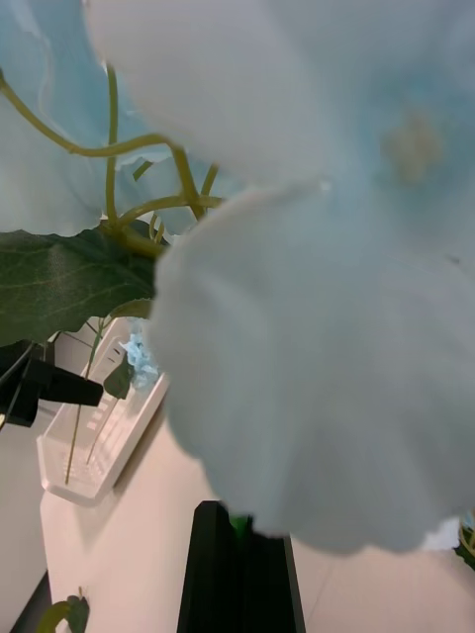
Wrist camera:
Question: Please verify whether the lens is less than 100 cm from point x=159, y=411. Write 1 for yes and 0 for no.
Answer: 1

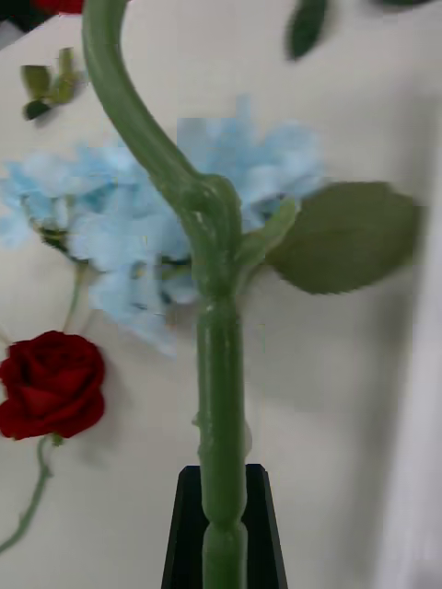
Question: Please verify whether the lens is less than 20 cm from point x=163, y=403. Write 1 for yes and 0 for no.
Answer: 0

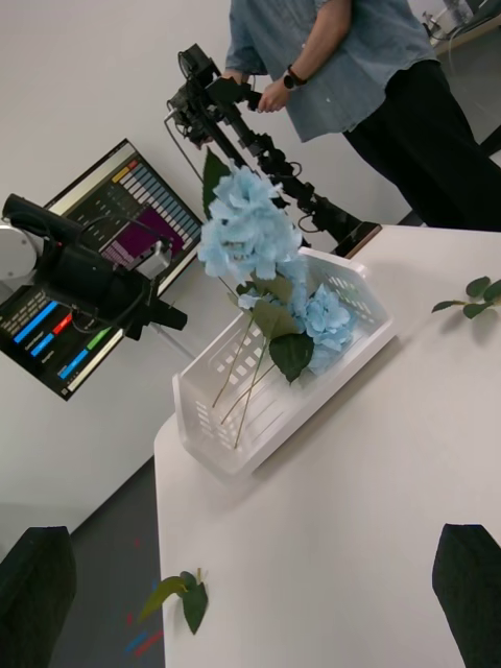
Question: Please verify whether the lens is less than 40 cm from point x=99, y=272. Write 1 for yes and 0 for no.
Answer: 0

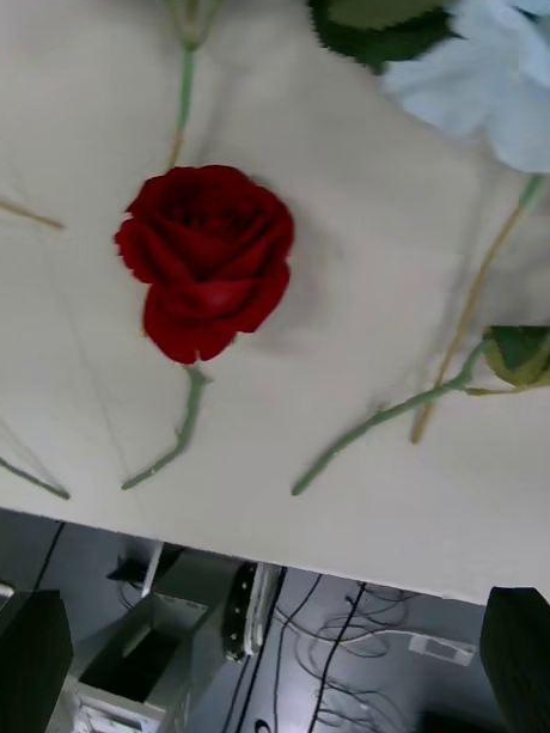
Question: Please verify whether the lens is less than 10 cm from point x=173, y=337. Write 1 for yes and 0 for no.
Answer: 0

